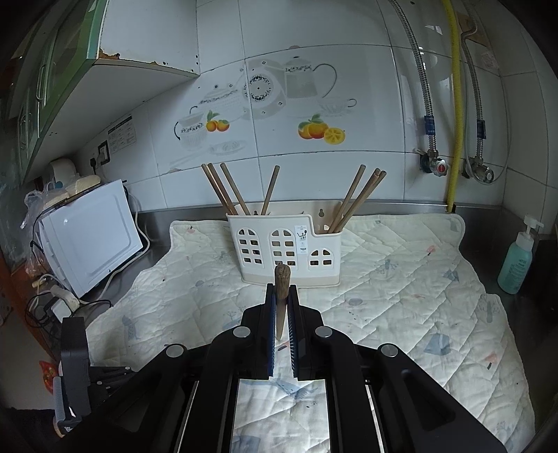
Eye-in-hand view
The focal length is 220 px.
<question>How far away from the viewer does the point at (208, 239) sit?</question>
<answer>It's about 0.562 m away.</answer>
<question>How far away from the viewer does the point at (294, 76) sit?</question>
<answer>It's about 0.364 m away.</answer>
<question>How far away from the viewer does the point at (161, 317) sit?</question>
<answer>It's about 0.336 m away.</answer>
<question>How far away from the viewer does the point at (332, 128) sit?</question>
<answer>It's about 0.401 m away.</answer>
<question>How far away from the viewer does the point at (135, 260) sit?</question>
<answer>It's about 0.584 m away.</answer>
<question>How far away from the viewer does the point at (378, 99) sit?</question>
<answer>It's about 0.341 m away.</answer>
